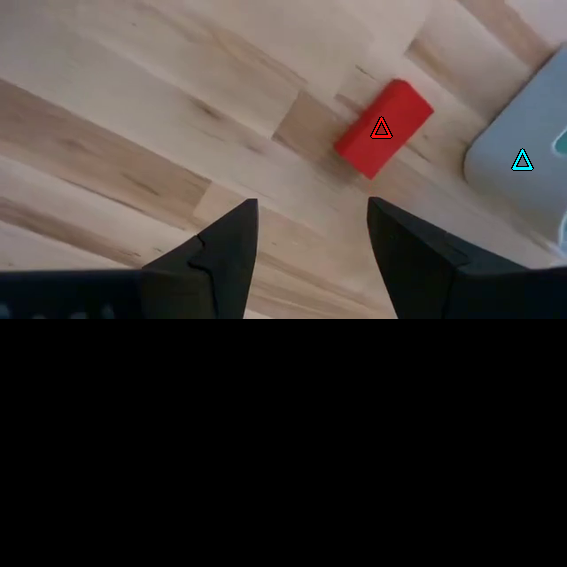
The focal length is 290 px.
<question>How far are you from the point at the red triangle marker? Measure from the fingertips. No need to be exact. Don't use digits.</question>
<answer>four inches</answer>
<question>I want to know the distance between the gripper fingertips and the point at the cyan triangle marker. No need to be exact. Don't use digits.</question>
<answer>six inches</answer>
